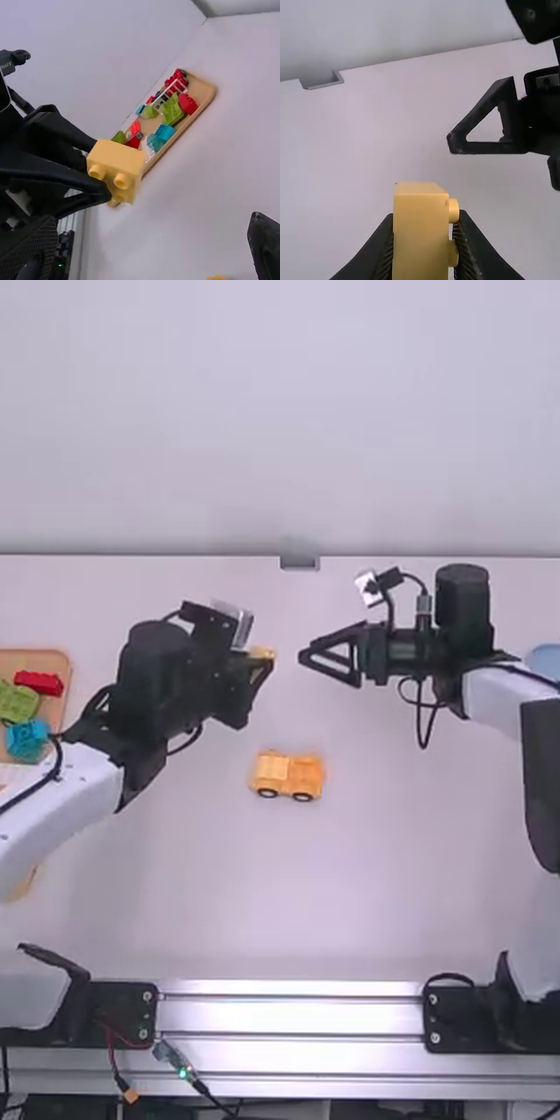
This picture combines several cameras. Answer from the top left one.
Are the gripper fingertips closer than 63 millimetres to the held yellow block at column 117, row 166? Yes.
